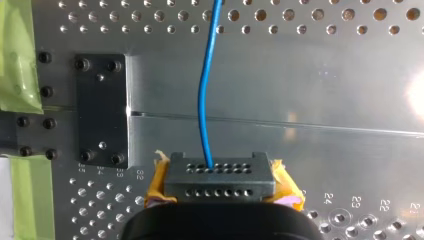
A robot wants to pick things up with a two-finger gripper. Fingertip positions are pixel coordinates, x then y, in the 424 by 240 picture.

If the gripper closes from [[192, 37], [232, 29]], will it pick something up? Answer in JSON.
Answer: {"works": true}

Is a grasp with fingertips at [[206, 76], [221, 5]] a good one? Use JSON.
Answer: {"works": true}

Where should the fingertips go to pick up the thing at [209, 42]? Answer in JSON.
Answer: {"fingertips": [[195, 43], [230, 42]]}

